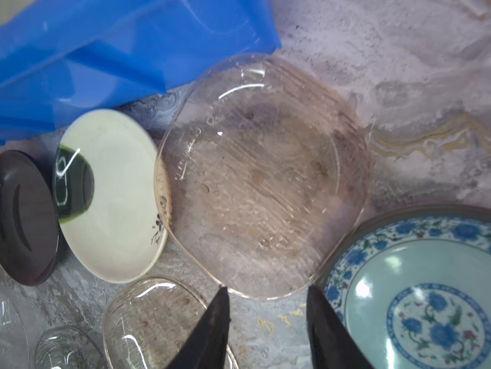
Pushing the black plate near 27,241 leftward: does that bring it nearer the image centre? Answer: no
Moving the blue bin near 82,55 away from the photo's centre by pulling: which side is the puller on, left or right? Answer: left
